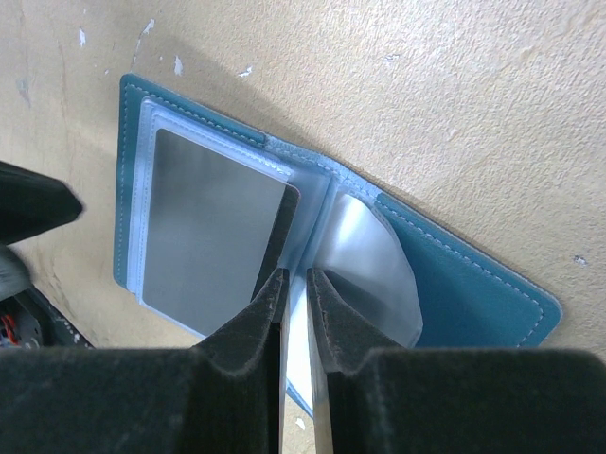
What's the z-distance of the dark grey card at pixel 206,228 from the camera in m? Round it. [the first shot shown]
0.16 m.
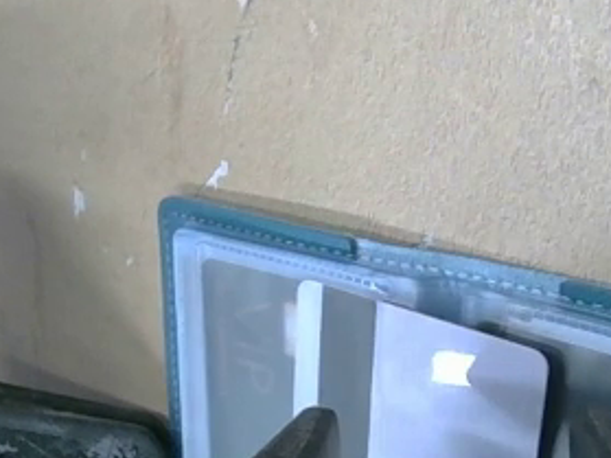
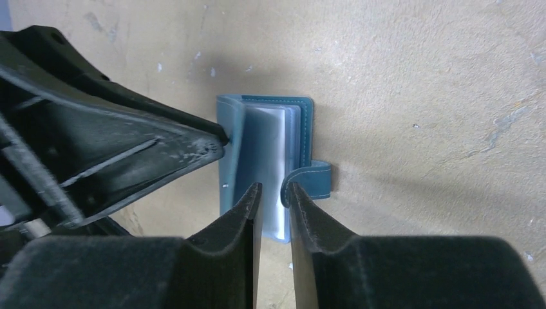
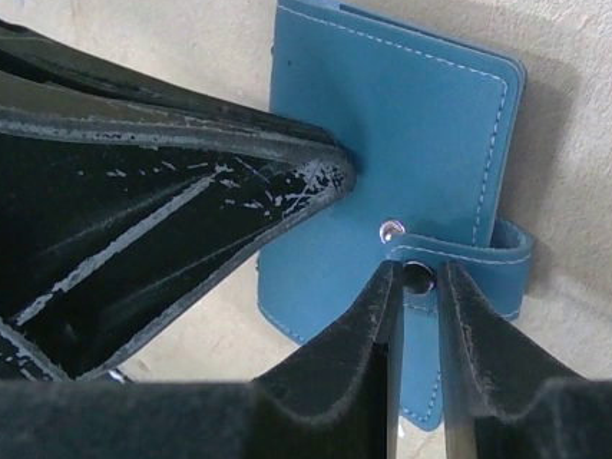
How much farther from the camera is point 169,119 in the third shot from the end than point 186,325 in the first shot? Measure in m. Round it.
0.03 m.
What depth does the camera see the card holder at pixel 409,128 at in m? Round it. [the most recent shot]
0.15 m.
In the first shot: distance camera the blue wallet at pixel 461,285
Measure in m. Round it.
0.12 m.
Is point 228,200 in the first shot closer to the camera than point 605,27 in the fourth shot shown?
No.
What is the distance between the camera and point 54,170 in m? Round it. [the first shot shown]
0.26 m.
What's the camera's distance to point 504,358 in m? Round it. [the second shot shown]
0.16 m.
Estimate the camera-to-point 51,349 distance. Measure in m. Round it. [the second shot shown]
0.27 m.
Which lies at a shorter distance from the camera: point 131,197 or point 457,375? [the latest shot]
Point 457,375.
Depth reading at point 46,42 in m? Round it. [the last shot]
0.14 m.
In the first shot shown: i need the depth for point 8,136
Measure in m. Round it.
0.29 m.
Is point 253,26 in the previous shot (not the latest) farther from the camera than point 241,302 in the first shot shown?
Yes.
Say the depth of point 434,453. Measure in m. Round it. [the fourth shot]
0.20 m.
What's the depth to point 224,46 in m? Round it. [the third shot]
0.21 m.
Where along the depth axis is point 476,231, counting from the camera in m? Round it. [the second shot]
0.17 m.
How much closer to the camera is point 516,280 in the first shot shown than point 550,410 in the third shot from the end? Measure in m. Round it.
0.05 m.
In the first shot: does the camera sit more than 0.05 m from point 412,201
Yes.
